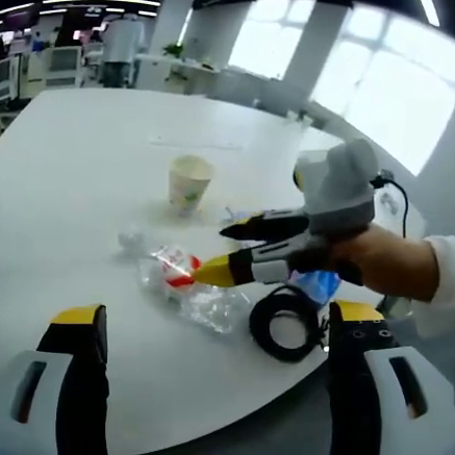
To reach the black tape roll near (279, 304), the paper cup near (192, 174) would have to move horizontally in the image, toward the right.
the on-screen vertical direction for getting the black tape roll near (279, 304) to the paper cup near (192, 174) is up
